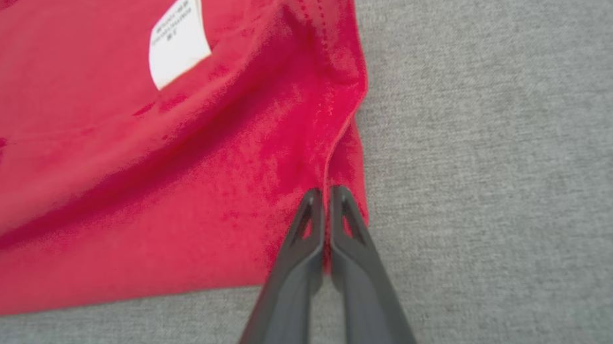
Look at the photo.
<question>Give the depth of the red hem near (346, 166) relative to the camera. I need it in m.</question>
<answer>approx. 0.113 m</answer>
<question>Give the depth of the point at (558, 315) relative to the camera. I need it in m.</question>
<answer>approx. 0.090 m</answer>
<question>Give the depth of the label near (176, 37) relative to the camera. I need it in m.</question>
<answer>approx. 0.122 m</answer>
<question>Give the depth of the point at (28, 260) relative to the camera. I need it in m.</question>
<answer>approx. 0.128 m</answer>
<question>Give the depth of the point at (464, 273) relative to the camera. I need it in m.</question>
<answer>approx. 0.098 m</answer>
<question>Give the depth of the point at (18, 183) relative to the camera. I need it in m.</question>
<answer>approx. 0.140 m</answer>
